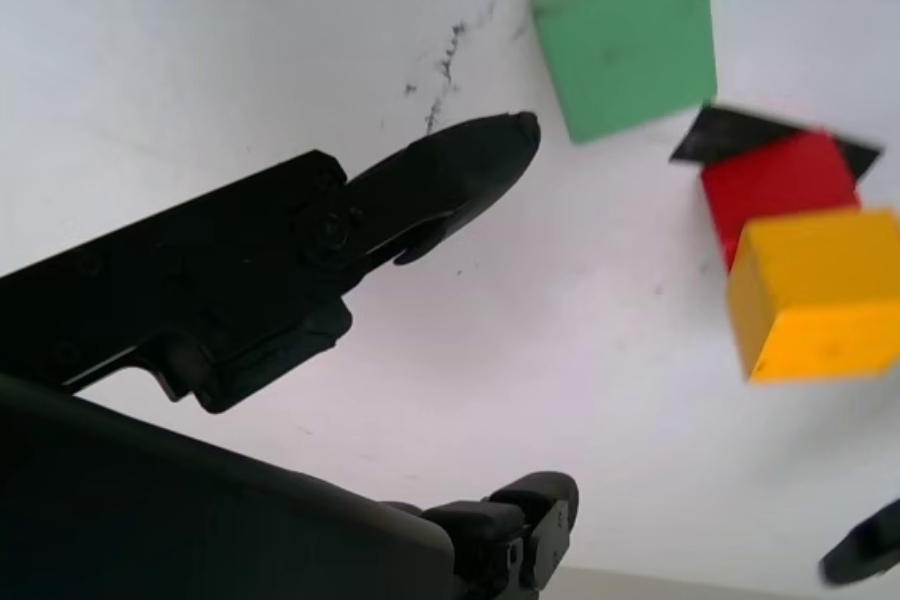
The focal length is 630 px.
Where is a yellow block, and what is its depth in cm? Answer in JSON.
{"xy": [813, 287], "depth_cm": 21.5}
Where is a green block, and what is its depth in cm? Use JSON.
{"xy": [630, 51], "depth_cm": 19.1}
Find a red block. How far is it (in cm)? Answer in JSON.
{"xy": [795, 175], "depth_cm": 24.8}
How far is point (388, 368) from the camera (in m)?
0.445
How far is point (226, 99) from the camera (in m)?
0.276
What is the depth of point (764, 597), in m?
0.782
